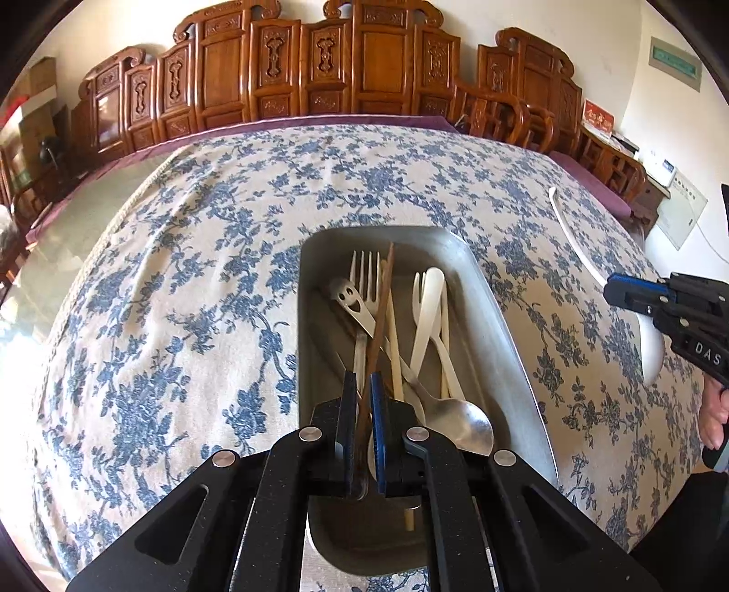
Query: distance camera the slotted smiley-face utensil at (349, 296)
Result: about 21cm
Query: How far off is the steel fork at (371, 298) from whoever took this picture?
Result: about 21cm
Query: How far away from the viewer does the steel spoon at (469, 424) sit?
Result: about 15cm
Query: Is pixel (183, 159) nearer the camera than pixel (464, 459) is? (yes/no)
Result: no
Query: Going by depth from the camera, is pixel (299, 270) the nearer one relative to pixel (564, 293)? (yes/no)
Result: yes
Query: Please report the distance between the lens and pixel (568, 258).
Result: about 29cm
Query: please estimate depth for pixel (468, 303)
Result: about 20cm
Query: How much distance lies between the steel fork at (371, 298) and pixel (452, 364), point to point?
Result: about 8cm
